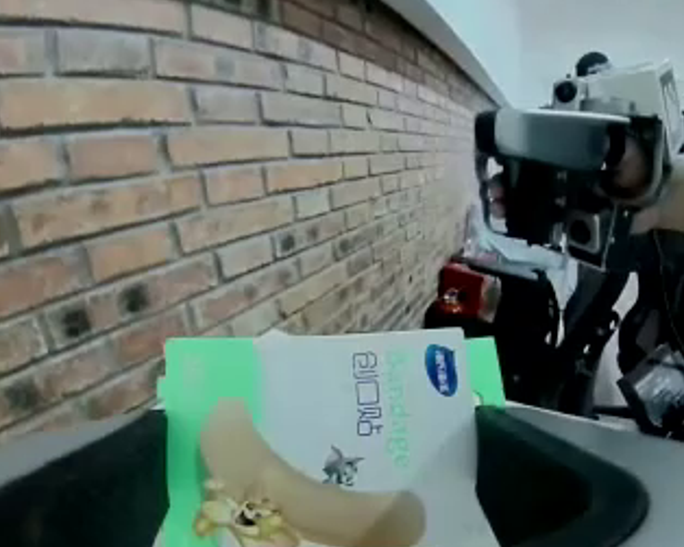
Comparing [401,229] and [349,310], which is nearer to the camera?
[349,310]

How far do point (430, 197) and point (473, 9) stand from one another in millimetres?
823

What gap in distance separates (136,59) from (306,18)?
36.8cm

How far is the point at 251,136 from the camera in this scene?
1.594 ft

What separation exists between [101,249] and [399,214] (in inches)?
33.67

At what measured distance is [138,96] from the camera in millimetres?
323

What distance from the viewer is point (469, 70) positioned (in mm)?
1383

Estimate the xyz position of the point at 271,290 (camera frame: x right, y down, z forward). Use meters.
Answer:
(-0.127, 0.032, 0.587)

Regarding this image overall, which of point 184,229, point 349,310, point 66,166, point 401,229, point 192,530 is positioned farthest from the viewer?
point 401,229

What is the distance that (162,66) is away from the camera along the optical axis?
13.29 inches

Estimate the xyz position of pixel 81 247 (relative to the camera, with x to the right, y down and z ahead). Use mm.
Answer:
(-290, -26, 307)

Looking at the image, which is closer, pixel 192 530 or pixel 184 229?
pixel 192 530

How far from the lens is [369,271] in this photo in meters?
0.91

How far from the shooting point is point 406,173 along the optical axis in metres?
1.03

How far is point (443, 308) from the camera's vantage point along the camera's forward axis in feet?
4.78

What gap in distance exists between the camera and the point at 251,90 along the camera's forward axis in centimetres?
46.5

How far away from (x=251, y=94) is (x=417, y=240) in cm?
86.2

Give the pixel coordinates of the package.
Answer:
(319, 450)
